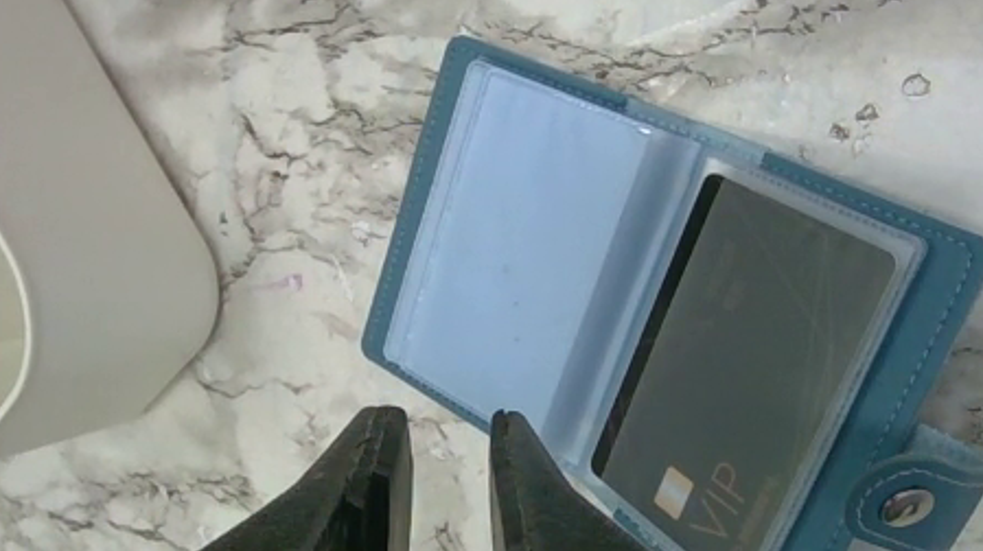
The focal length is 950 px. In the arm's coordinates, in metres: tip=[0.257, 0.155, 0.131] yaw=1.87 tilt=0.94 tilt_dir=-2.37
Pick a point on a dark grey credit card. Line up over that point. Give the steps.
Dark grey credit card: pixel (756, 340)
Where the gripper would land: (676, 356)
Error right in the picture ≈ 0.021 m
Error up in the picture ≈ 0.005 m
Picture right, in the arm's axes = (cos(yaw), sin(yaw)) = (cos(1.87), sin(1.87)) = (-0.295, 0.956)
Picture up, in the arm's axes = (-sin(yaw), cos(yaw)) = (-0.956, -0.295)
Move = error right × picture right + error up × picture up = 0.021 × (-0.295, 0.956) + 0.005 × (-0.956, -0.295) = (-0.011, 0.019) m
Goal = tip + move = (0.257, 0.155) + (-0.011, 0.019) = (0.246, 0.174) m
Length of the move = √((-0.011)² + 0.019²) = 0.022 m
Lined up before the move (within 0.02 m)? 0.022 ≥ 0.02, so no
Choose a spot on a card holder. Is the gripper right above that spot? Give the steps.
Card holder: pixel (561, 186)
Where the gripper would land: (676, 356)
Error right in the picture ≈ -0.033 m
Error up in the picture ≈ 0.043 m
Picture right, in the arm's axes = (cos(yaw), sin(yaw)) = (cos(1.87), sin(1.87)) = (-0.295, 0.956)
Picture up, in the arm's axes = (-sin(yaw), cos(yaw)) = (-0.956, -0.295)
Move = error right × picture right + error up × picture up = -0.033 × (-0.295, 0.956) + 0.043 × (-0.956, -0.295) = (-0.031, -0.044) m
Goal = tip + move = (0.257, 0.155) + (-0.031, -0.044) = (0.226, 0.111) m
Length of the move = √((-0.031)² + (-0.044)²) = 0.054 m
Lined up (within 0.02 m)? 0.054 ≥ 0.02, so no
